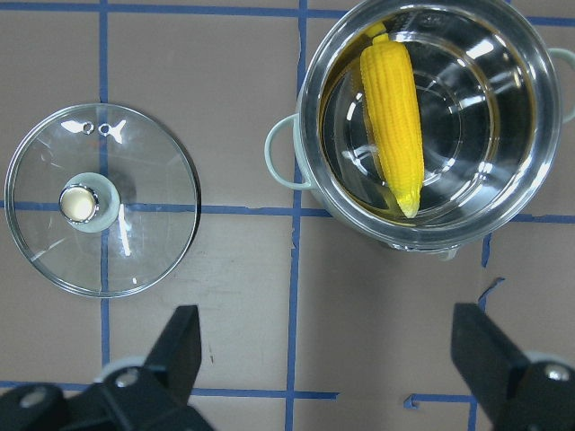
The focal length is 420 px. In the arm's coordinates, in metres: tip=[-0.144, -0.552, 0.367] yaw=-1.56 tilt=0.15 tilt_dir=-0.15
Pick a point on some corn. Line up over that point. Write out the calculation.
Corn: at (395, 135)
Going straight down, the gripper lands at: (304, 227)
Offset right in the image ≈ 0.090 m
Offset up in the image ≈ 0.100 m
Image right, in the arm's axes = (cos(yaw), sin(yaw)) = (cos(-1.56), sin(-1.56)) = (0.011, -1.000)
Image up, in the arm's axes = (-sin(yaw), cos(yaw)) = (1.000, 0.011)
Move = offset right × image right + offset up × image up = 0.090 × (0.011, -1.000) + 0.100 × (1.000, 0.011) = (0.101, -0.089) m
Target = tip + move = (-0.144, -0.552) + (0.101, -0.089) = (-0.043, -0.641) m
Length of the move = √(0.101² + (-0.089)²) = 0.135 m
Lined up before moving (within 0.02 m)? 0.135 ≥ 0.02, so no
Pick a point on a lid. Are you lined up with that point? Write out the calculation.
Lid: at (101, 211)
Going straight down, the gripper lands at: (304, 227)
Offset right in the image ≈ -0.230 m
Offset up in the image ≈ 0.026 m
Image right, in the arm's axes = (cos(yaw), sin(yaw)) = (cos(-1.56), sin(-1.56)) = (0.011, -1.000)
Image up, in the arm's axes = (-sin(yaw), cos(yaw)) = (1.000, 0.011)
Move = offset right × image right + offset up × image up = -0.230 × (0.011, -1.000) + 0.026 × (1.000, 0.011) = (0.023, 0.230) m
Target = tip + move = (-0.144, -0.552) + (0.023, 0.230) = (-0.121, -0.322) m
Length of the move = √(0.023² + 0.230²) = 0.231 m
Lined up (within 0.02 m)? 0.231 ≥ 0.02, so no
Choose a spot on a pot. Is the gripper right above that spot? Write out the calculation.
Pot: at (305, 144)
Going straight down, the gripper lands at: (304, 227)
Offset right in the image ≈ -0.001 m
Offset up in the image ≈ 0.088 m
Image right, in the arm's axes = (cos(yaw), sin(yaw)) = (cos(-1.56), sin(-1.56)) = (0.011, -1.000)
Image up, in the arm's axes = (-sin(yaw), cos(yaw)) = (1.000, 0.011)
Move = offset right × image right + offset up × image up = -0.001 × (0.011, -1.000) + 0.088 × (1.000, 0.011) = (0.088, 0.002) m
Target = tip + move = (-0.144, -0.552) + (0.088, 0.002) = (-0.056, -0.550) m
Length of the move = √(0.088² + 0.002²) = 0.088 m
Lined up (within 0.02 m)? 0.088 ≥ 0.02, so no
